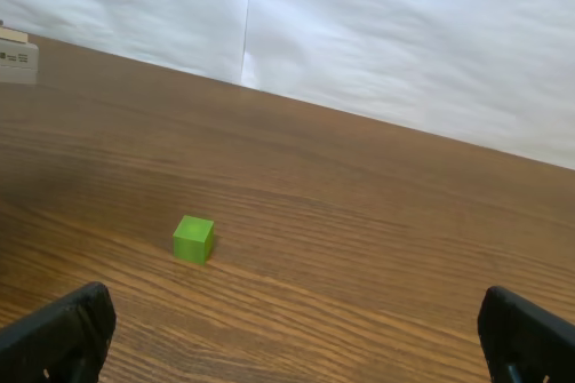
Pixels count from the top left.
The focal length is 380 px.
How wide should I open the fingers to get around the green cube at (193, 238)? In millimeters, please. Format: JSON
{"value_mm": 33}
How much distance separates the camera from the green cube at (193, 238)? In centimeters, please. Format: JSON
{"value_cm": 30.5}
